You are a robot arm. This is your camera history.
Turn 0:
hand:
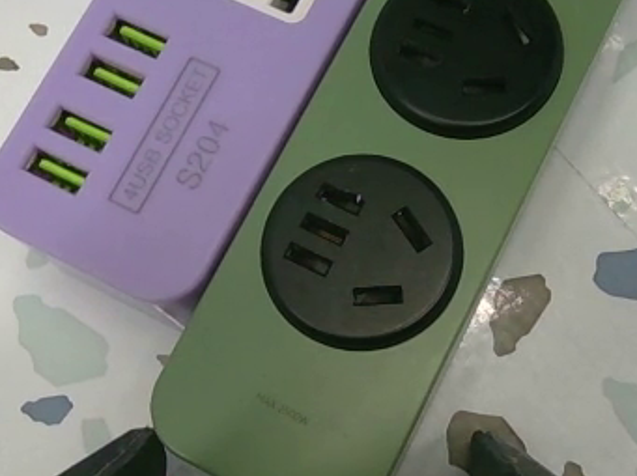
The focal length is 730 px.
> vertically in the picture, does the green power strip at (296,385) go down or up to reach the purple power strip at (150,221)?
up
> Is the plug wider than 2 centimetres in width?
yes
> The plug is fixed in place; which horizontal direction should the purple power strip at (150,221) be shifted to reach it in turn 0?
right
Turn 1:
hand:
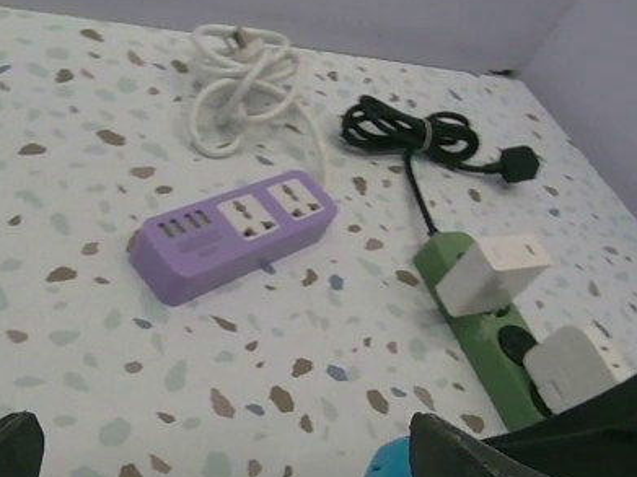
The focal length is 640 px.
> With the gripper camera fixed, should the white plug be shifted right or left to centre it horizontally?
left
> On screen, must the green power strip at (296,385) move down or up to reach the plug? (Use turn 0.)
up
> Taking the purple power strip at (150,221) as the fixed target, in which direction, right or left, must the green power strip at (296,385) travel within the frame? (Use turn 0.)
left
